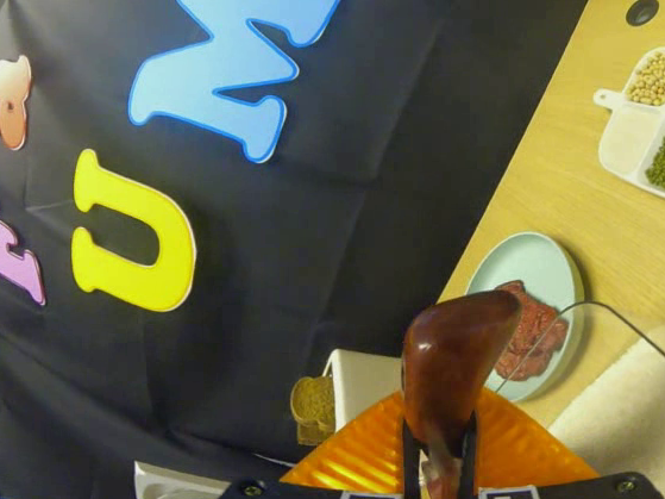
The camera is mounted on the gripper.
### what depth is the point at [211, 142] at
0.604 m

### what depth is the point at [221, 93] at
0.565 m

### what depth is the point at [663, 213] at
0.234 m

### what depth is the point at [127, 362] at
0.840 m

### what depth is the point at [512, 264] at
0.427 m

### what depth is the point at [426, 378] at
0.089 m

